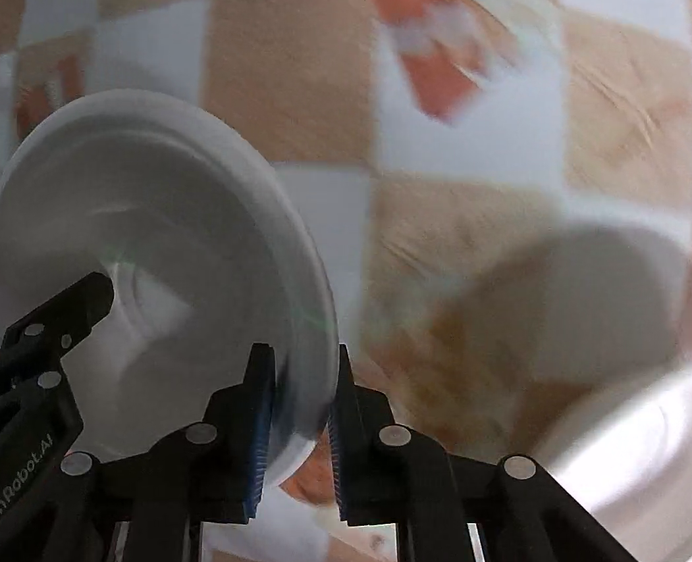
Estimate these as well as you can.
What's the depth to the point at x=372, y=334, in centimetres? 11.5 cm from the camera.
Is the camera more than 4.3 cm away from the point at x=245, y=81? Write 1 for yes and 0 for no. 1
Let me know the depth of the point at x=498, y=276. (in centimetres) Maybe 10.6 cm.
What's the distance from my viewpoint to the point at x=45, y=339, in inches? Roughly 3.7 in from the viewpoint.
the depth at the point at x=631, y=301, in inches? I'd say 4.0 in.
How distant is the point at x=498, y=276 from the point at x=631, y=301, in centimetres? It comes to 4.6 cm.
